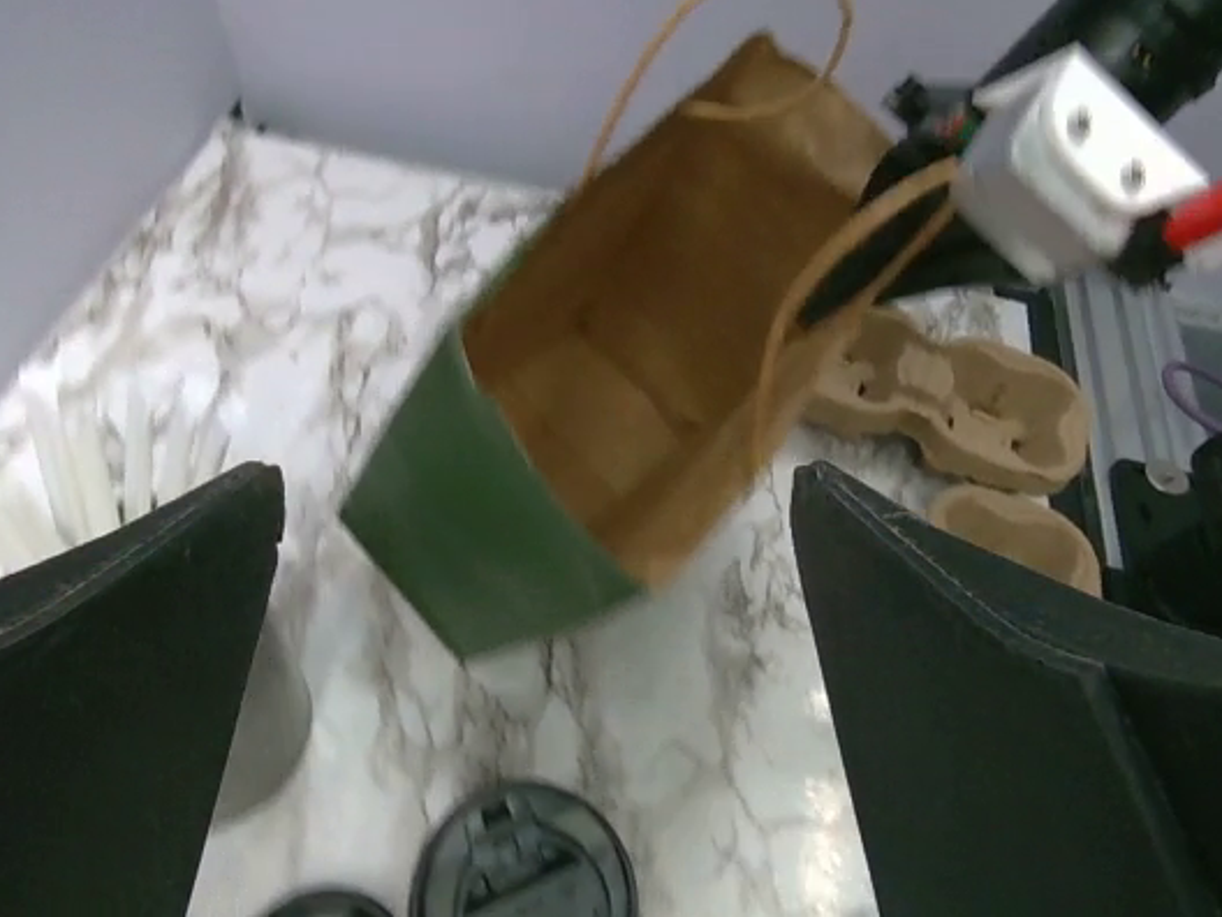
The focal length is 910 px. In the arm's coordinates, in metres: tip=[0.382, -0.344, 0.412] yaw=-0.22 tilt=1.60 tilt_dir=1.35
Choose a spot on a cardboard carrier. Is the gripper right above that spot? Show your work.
Cardboard carrier: at (607, 397)
Going straight down, the gripper lands at: (522, 878)
Offset right in the image ≈ 0.044 m
Offset up in the image ≈ 0.277 m
Image right, in the arm's axes = (cos(yaw), sin(yaw)) = (cos(-0.22), sin(-0.22)) = (0.976, -0.218)
Image up, in the arm's axes = (-sin(yaw), cos(yaw)) = (0.218, 0.976)
Move = offset right × image right + offset up × image up = 0.044 × (0.976, -0.218) + 0.277 × (0.218, 0.976) = (0.103, 0.261) m
Target = tip + move = (0.382, -0.344) + (0.103, 0.261) = (0.485, -0.083) m
Distance to move = √(0.103² + 0.261²) = 0.281 m
Lined up (within 0.02 m)? 0.281 ≥ 0.02, so no
